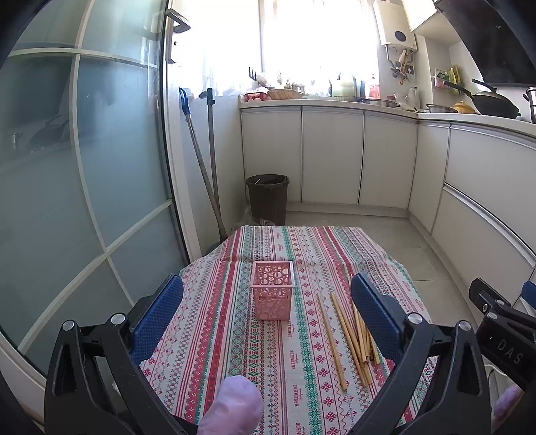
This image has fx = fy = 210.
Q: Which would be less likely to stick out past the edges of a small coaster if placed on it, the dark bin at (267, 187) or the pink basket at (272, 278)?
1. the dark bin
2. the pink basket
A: 2. the pink basket
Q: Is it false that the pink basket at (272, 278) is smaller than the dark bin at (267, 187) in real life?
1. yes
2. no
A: 2. no
